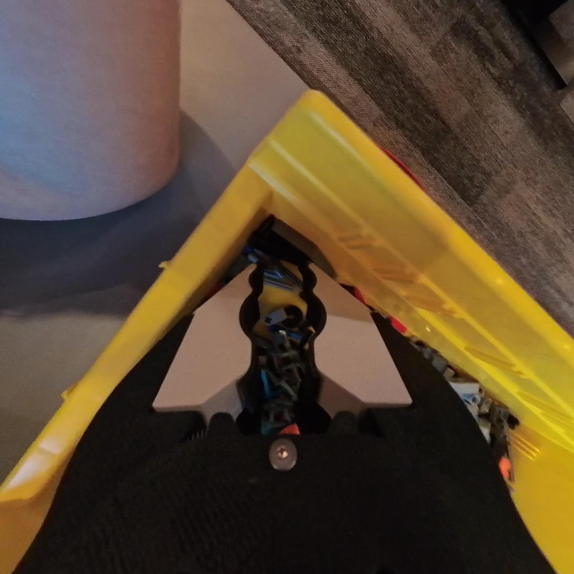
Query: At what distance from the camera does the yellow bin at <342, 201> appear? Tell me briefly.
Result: Maybe 8.1 centimetres.
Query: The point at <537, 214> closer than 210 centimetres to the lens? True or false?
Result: True.
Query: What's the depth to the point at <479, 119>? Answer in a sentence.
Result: The point at <479, 119> sits about 88.4 centimetres away.
